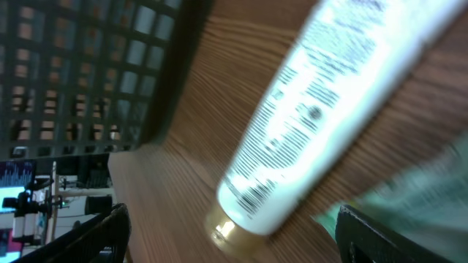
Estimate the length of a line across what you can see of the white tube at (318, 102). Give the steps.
Actual size ≈ 5.9 cm
Edge pixels: (279, 70), (356, 134)
Size in the image = √((356 - 279)² + (134 - 70)²) = 100 px
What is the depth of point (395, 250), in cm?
6.1
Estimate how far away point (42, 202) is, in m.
2.125
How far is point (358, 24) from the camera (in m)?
0.125
